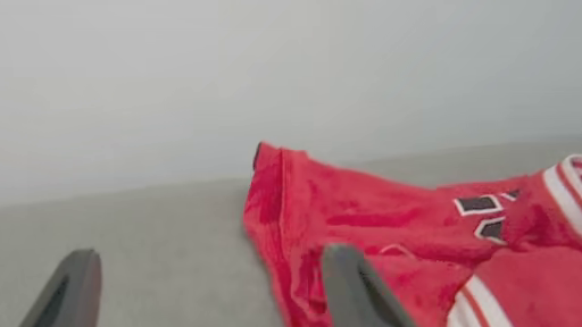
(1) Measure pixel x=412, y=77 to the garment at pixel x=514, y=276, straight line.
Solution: Approximately 42.0 cm.
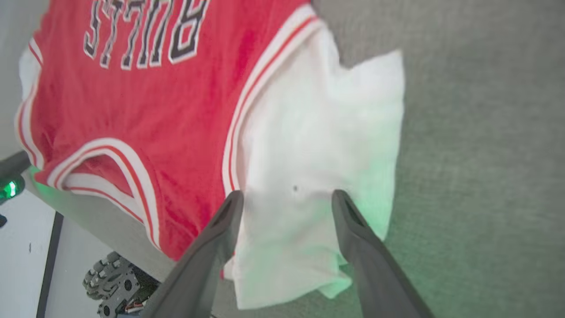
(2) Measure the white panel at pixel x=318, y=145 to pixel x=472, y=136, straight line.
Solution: Approximately 7.3 cm.
